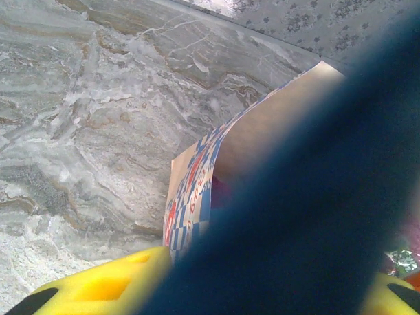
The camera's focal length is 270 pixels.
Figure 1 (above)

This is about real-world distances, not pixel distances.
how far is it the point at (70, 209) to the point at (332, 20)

I'd say 534mm.

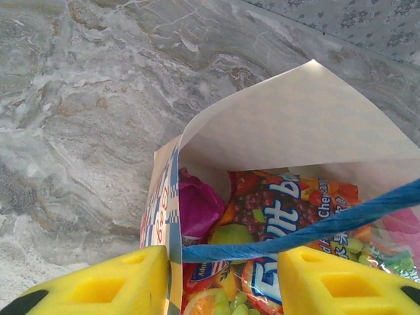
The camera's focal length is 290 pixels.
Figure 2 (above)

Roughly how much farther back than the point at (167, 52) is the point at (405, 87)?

Approximately 157mm.

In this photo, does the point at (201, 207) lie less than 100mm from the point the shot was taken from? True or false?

False

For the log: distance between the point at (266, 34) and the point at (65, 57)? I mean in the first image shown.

371mm or so.

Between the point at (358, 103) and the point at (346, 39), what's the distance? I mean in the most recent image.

It's about 512mm.

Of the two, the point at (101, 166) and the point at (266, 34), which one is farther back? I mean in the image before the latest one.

the point at (266, 34)

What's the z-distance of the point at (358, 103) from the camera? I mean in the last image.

Depth: 131mm.

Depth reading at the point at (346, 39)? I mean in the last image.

Estimated at 552mm.

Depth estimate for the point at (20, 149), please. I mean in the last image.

The point at (20, 149) sits about 319mm away.

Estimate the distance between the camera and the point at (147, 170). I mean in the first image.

371mm, roughly.

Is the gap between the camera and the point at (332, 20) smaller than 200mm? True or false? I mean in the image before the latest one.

False

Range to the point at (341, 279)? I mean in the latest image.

Maybe 70mm.

